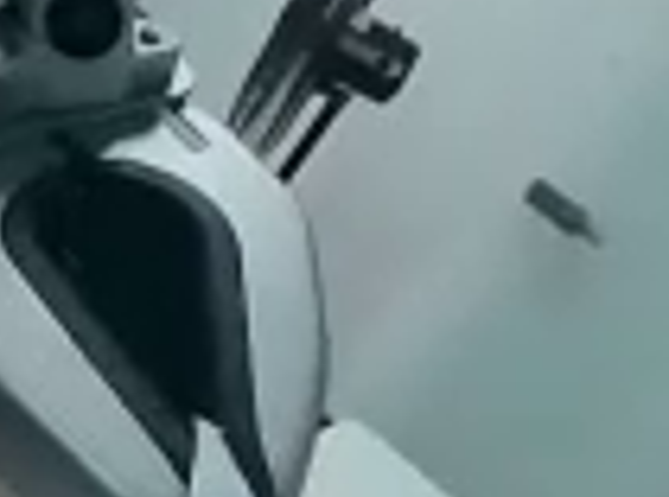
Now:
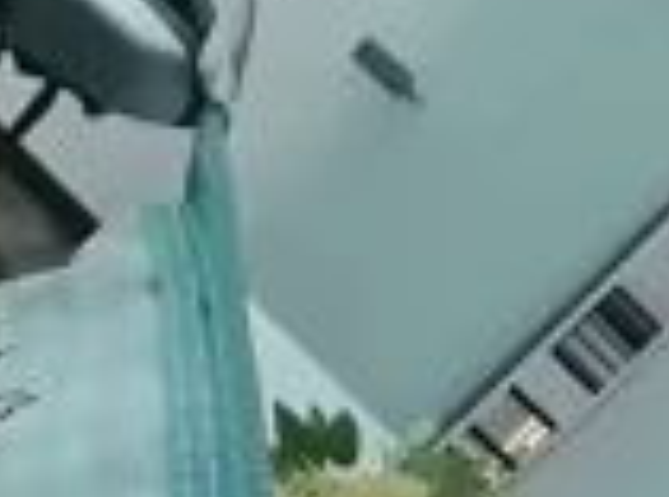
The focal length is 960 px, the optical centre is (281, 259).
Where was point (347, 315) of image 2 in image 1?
[544, 471]
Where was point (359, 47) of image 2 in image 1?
[531, 190]
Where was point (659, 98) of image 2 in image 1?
out of view
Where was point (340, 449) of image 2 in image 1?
out of view
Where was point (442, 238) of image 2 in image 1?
[634, 378]
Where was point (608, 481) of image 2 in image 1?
out of view
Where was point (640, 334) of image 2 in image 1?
out of view
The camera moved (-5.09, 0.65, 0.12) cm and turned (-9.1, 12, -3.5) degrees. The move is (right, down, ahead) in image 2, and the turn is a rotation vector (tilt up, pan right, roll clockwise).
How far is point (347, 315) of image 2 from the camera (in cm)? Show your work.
In image 1: (544, 471)
Lens distortion: too large to triangulate
Estimated depth ≈ 268.1 cm
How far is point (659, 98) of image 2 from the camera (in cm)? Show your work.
In image 1: out of view, so can't triangulate
Estimated depth ≈ 244.8 cm
